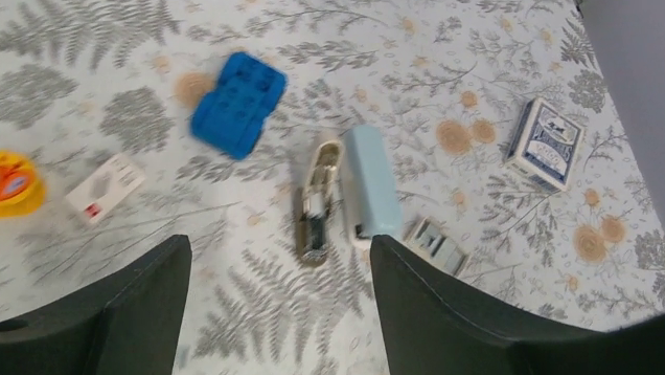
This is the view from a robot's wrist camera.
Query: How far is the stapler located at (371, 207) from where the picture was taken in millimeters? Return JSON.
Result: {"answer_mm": 357}
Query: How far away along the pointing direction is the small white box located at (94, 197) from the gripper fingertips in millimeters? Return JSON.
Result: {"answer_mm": 127}
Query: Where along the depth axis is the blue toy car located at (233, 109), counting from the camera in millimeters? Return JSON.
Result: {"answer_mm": 370}
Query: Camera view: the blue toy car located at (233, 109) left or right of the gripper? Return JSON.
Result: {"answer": "left"}
